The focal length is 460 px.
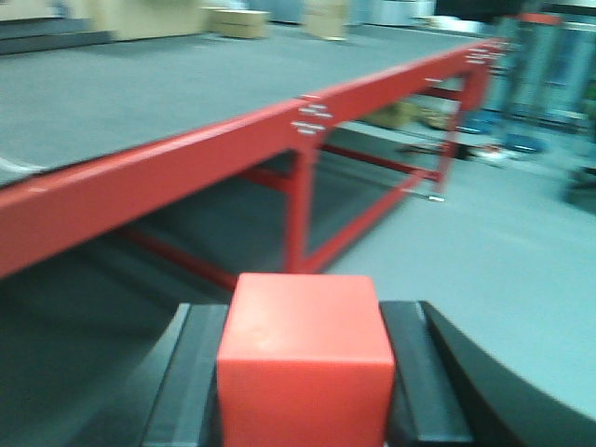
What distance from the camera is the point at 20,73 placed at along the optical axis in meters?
1.20

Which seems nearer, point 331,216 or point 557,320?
point 557,320

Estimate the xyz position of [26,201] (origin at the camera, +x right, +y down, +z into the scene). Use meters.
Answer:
(-0.350, -0.007, 0.596)

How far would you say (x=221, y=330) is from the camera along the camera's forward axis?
0.351 ft

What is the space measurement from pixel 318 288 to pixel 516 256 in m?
2.06

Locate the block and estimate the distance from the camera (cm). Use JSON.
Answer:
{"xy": [306, 358], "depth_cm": 9.2}

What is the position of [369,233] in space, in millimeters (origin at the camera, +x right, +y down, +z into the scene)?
(321, 117, 2087)

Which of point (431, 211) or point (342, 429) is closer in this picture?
point (342, 429)

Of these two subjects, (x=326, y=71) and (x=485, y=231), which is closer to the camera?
(x=326, y=71)

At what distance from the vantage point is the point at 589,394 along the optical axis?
131.8 cm

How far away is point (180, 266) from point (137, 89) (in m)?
0.86

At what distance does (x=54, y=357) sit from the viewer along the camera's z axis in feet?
4.47

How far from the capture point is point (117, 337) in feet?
4.72

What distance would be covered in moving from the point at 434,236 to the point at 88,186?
5.587ft

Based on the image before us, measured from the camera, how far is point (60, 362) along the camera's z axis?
4.414 ft

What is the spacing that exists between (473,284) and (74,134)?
148.6cm

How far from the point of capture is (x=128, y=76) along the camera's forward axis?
3.999 feet

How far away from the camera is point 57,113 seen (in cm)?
91.2
